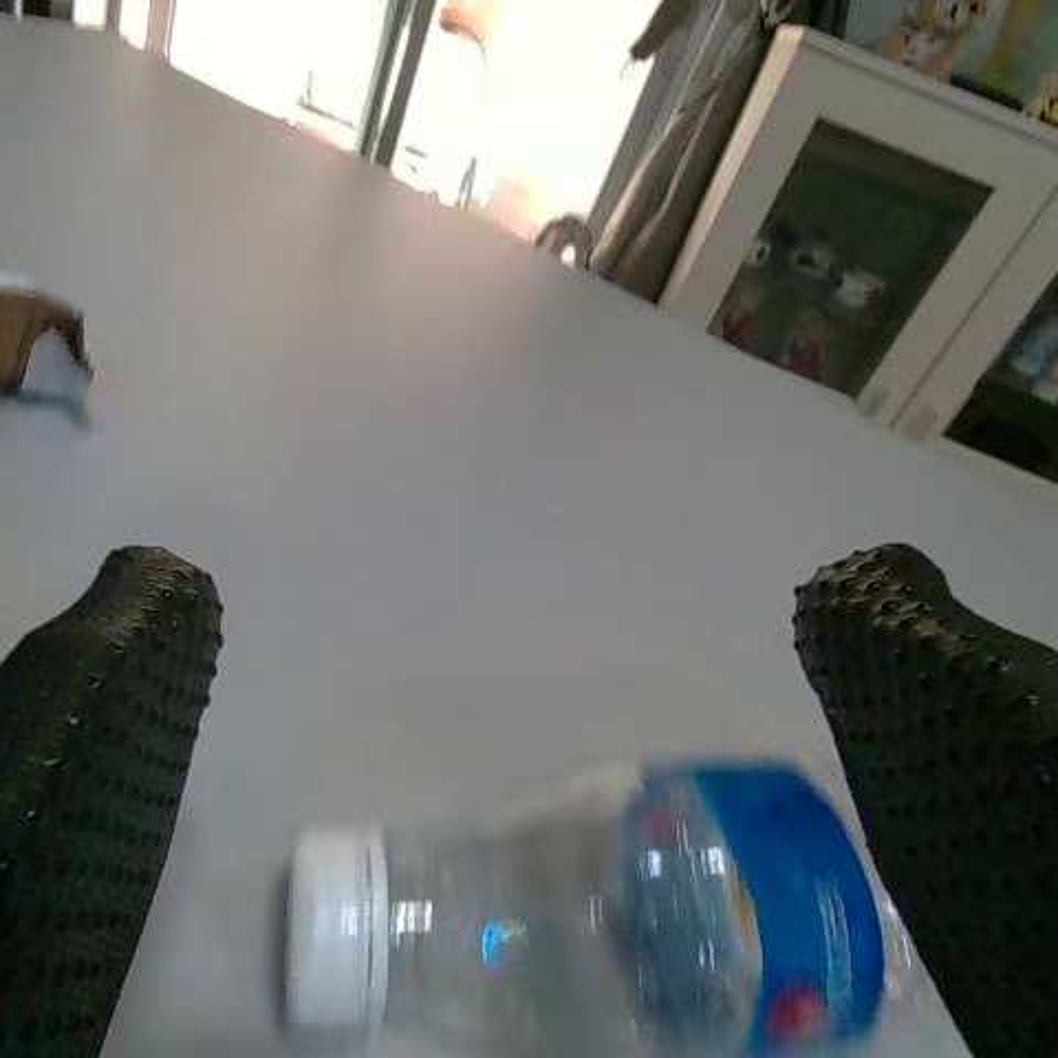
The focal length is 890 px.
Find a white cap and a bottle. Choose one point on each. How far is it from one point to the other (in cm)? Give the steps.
White cap: pixel (338, 904), depth ≈ 15.0 cm
Bottle: pixel (686, 909), depth ≈ 14.4 cm
Offset in the image plane ≈ 5.7 cm
Depth offset = 15.0 - 14.4 = 0.6 cm
Distance = √(offset in the image plane² + depth offset²) = √(5.7² + 0.6²) = 5.7 cm
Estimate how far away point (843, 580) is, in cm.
9.4
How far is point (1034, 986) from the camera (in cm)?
6.6
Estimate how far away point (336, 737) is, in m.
0.195
